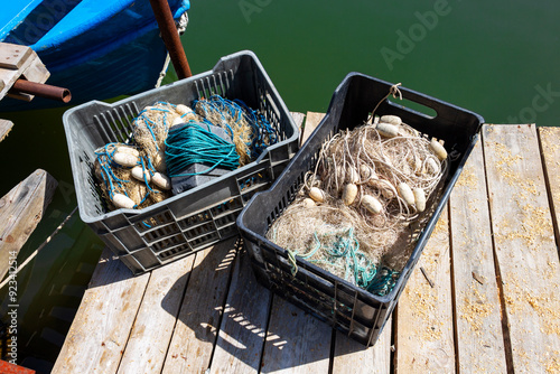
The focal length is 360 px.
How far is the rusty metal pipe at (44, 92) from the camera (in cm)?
207.2
